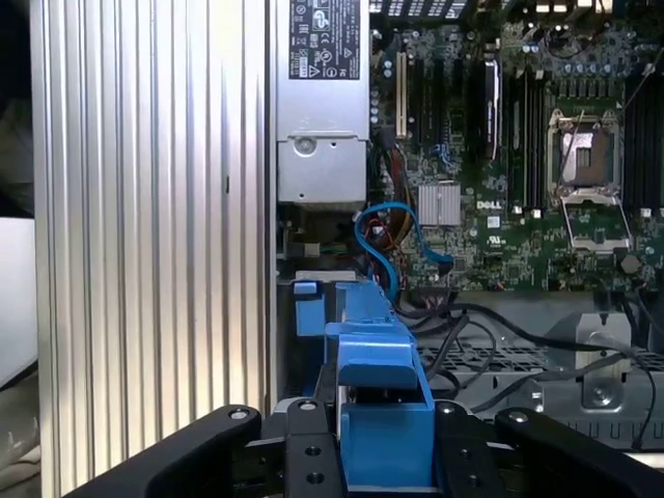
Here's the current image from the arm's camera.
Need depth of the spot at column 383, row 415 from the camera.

10.5cm.

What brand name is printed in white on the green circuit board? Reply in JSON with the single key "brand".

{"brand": "DELL"}

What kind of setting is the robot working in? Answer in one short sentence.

It is working over the inside of an open computer case.

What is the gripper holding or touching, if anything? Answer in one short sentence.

The gripper's black jaws are at a blue plastic part.

